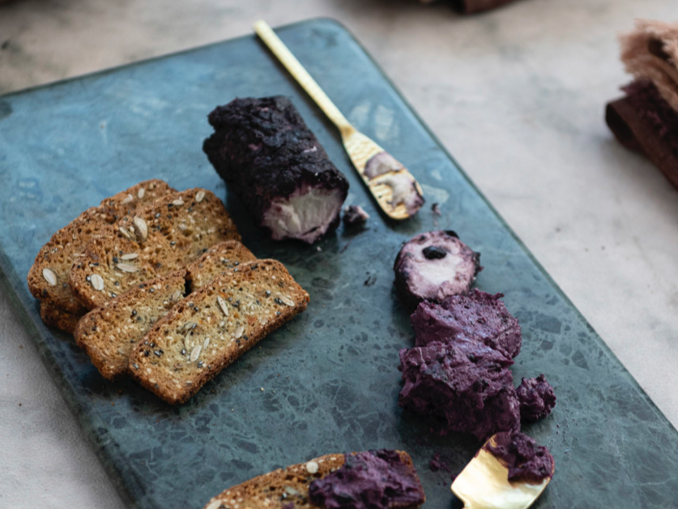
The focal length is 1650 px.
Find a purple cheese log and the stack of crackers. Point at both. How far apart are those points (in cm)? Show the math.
Purple cheese log: pixel (276, 167), depth ≈ 68.9 cm
Stack of crackers: pixel (162, 287), depth ≈ 66.5 cm
Gap across the image ≈ 6.7 cm
Depth gap = 68.9 - 66.5 = 2.4 cm
Distance = √(gap across the image² + depth gap²) = √(6.7² + 2.4²) = 7.1 cm
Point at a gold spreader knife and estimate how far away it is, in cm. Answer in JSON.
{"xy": [477, 501], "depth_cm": 61.3}
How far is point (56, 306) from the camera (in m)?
0.663
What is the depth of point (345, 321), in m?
0.676
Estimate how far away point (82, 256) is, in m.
0.667
